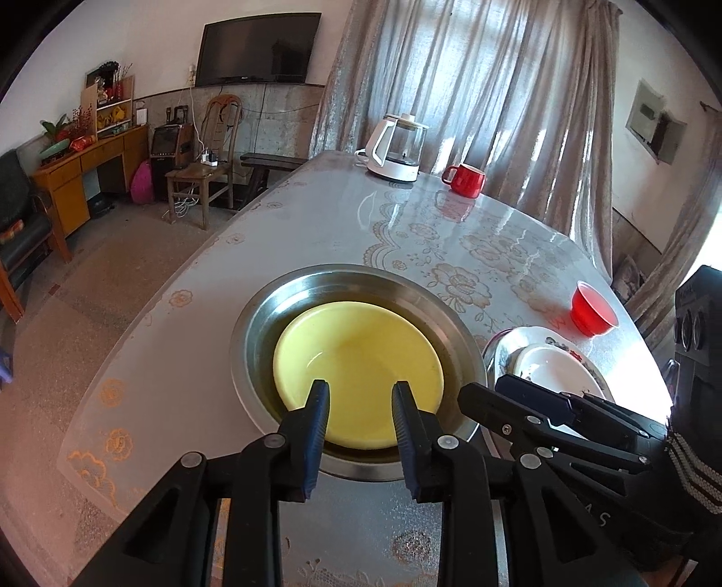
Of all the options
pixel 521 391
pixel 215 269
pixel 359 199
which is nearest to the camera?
pixel 521 391

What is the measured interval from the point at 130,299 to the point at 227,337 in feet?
4.72

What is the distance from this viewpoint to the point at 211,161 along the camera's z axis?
1.63 meters

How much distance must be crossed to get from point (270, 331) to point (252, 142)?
2187 millimetres

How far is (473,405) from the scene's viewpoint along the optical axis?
0.13 m

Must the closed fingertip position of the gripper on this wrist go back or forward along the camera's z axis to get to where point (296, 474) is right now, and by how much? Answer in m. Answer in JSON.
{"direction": "back", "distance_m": 0.063}

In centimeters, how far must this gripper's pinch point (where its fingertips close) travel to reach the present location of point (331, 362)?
8.8

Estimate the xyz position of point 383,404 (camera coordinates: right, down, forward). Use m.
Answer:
(0.019, 0.067, 0.201)

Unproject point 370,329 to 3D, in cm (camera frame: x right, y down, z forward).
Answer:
(0.9, 1.2, 22.5)

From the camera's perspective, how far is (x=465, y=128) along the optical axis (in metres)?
1.42

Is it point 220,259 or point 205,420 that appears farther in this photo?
point 220,259

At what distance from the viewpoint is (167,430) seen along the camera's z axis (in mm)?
152

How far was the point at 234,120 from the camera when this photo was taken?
1.55 meters

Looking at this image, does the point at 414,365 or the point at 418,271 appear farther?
the point at 418,271

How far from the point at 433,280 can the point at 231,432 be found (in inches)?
11.42

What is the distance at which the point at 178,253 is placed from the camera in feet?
4.75

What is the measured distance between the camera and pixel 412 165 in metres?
0.61

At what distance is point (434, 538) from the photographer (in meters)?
0.14

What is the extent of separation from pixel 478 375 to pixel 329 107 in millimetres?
1909

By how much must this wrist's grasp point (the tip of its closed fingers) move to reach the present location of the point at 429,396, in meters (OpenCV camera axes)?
(0.049, 0.021, 0.050)

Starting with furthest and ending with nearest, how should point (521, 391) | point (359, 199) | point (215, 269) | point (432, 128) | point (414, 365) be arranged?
1. point (432, 128)
2. point (359, 199)
3. point (215, 269)
4. point (414, 365)
5. point (521, 391)

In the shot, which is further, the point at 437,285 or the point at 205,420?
the point at 437,285

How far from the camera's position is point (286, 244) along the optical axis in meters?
0.34

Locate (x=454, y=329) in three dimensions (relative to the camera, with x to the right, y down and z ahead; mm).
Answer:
(76, 12, 213)

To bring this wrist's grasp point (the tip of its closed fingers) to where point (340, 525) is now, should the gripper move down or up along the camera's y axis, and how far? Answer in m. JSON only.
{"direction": "down", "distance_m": 0.098}

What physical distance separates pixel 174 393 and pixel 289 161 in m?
1.91

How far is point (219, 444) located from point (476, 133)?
2.01 metres
